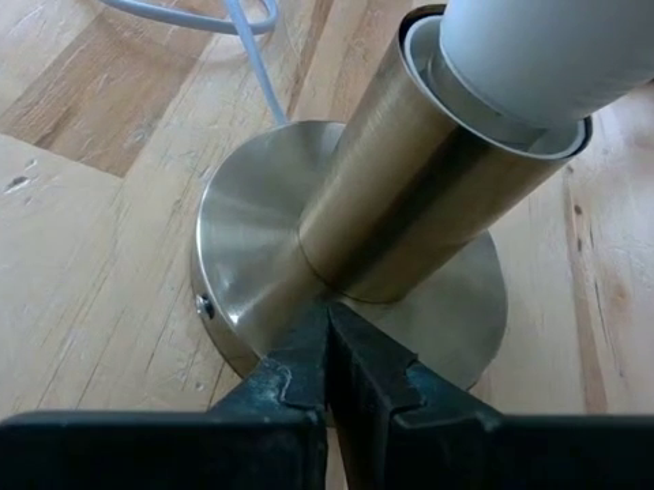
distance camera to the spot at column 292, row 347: 0.079m.
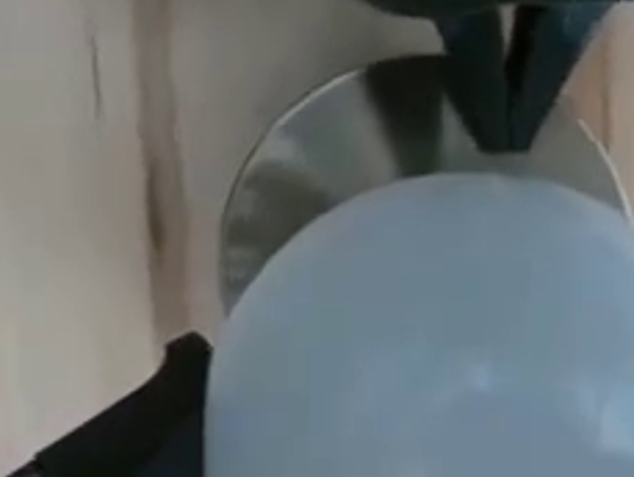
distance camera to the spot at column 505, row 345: 0.080m.
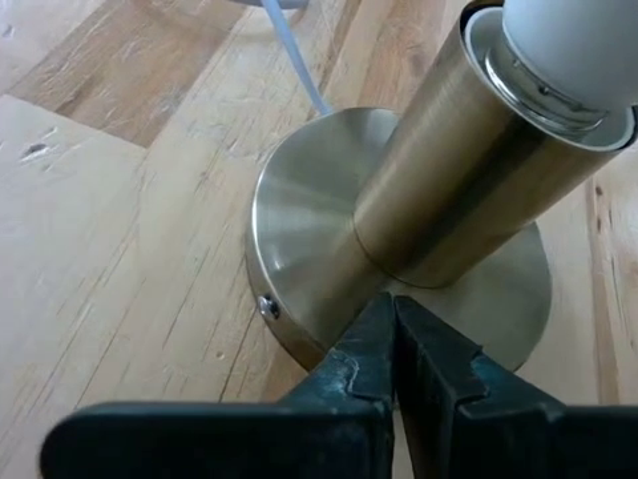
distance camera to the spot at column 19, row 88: 0.140m.
